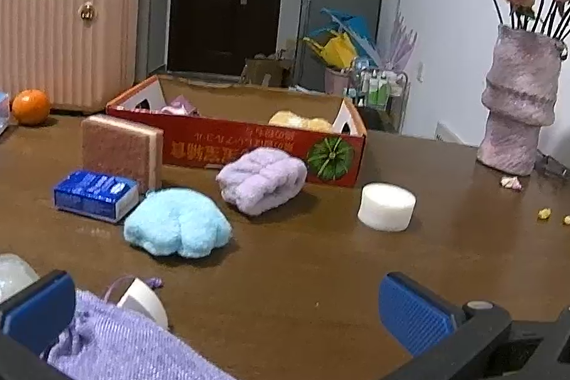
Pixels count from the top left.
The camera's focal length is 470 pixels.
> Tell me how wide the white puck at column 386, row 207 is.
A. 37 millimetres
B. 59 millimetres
B. 59 millimetres
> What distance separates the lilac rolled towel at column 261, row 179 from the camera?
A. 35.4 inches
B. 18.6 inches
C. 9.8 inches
B. 18.6 inches
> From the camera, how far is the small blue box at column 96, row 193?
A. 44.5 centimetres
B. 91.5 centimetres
A. 44.5 centimetres
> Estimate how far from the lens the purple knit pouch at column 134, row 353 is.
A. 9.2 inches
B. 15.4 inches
A. 9.2 inches
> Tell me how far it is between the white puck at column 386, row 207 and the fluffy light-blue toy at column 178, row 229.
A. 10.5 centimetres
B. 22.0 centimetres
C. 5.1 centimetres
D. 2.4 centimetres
B. 22.0 centimetres
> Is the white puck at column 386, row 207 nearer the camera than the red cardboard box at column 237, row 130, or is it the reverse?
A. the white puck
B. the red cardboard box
A. the white puck
